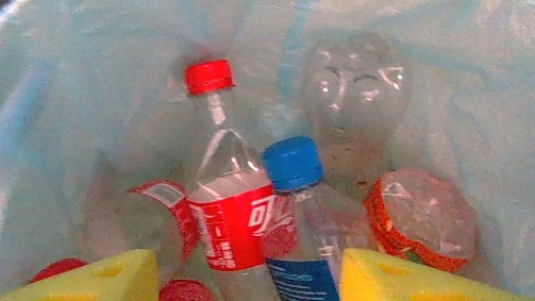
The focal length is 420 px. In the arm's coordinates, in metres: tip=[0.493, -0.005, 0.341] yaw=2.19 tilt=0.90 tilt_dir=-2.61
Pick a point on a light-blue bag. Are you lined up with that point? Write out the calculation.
Light-blue bag: at (67, 81)
Spot straight below the gripper: (216, 293)
Offset right in the image ≈ -0.075 m
Offset up in the image ≈ 0.086 m
Image right, in the arm's axes = (cos(yaw), sin(yaw)) = (cos(2.19), sin(2.19)) = (-0.580, 0.814)
Image up, in the arm's axes = (-sin(yaw), cos(yaw)) = (-0.814, -0.580)
Move = offset right * image right + offset up * image up = -0.075 * (-0.580, 0.814) + 0.086 * (-0.814, -0.580) = (-0.027, -0.111) m
Goal = tip + move = (0.493, -0.005) + (-0.027, -0.111) = (0.466, -0.116) m
Distance to move = sqrt((-0.027)^2 + (-0.111)^2) = 0.114 m
Lined up (within 0.02 m)? 0.114 >= 0.02, so no
